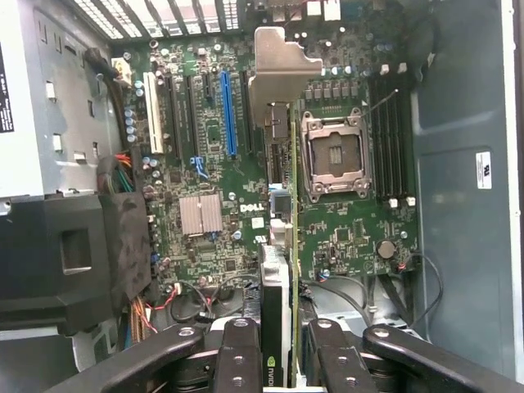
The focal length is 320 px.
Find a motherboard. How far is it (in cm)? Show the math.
Position in the image: (219, 192)
Edge pixels: (141, 159), (409, 135)
Span in the image = √((409 - 141)² + (159 - 135)²) = 269 px
Real span ≈ 30.3 cm
Distance = focal length · real span / span in the image = 320 · 30.3 / 269 = 36.0 cm
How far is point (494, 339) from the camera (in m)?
0.263
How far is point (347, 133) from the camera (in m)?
0.361
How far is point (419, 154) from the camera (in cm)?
36.0
